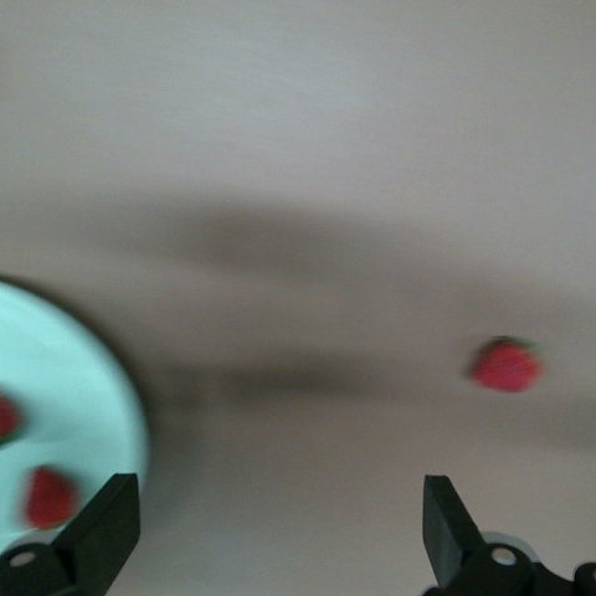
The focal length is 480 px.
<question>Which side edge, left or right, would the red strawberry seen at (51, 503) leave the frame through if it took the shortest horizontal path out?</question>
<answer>left</answer>
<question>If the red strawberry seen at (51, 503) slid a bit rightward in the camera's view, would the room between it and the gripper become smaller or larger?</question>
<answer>smaller</answer>
